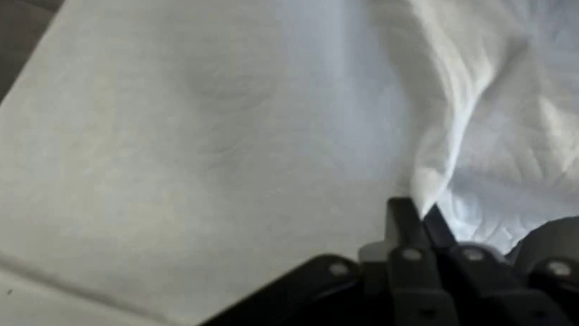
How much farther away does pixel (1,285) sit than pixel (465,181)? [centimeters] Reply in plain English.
By about 4.4 centimetres.
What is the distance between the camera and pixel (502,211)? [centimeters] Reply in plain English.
Approximately 16.2 centimetres.
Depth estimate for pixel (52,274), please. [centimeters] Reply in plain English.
Estimated at 19.3 centimetres.
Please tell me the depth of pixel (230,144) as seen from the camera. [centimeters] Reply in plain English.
That's 16.3 centimetres.
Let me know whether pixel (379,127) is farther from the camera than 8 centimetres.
Yes.
